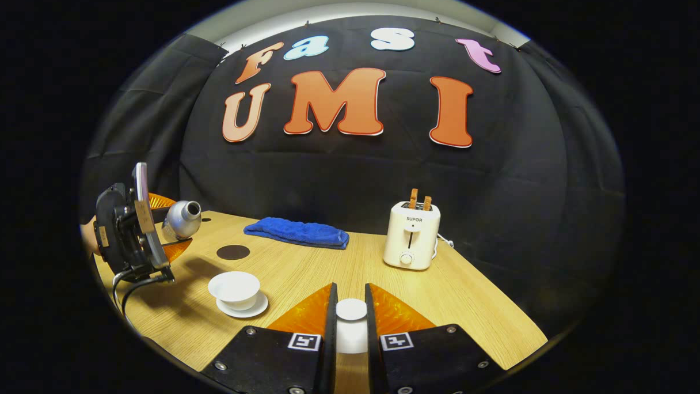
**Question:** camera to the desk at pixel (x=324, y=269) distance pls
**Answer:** Approx. 0.401 m.

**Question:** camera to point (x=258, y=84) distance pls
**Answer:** Approx. 0.637 m.

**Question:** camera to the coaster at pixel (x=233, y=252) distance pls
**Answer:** Approx. 0.418 m.

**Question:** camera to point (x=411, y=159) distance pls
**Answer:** Approx. 0.563 m.

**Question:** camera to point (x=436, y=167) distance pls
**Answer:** Approx. 0.547 m.

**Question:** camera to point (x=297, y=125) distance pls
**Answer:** Approx. 0.631 m.

